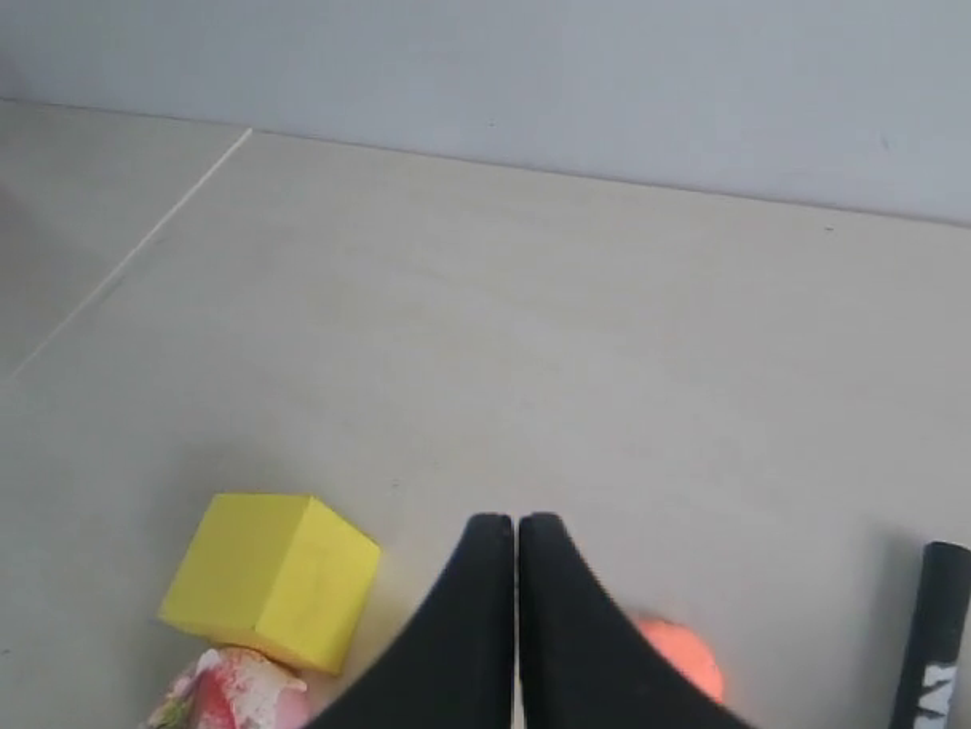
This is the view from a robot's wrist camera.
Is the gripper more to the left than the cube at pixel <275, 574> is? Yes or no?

No.

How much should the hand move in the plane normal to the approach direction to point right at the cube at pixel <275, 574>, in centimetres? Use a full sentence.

The alignment correction needed for the cube at pixel <275, 574> in the gripper's frame is 9.8cm left and 13.0cm down.

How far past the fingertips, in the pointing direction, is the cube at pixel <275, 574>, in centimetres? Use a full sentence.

Counting only the direction the gripper points, the cube at pixel <275, 574> is ahead of the jaw tips by 18.0cm.

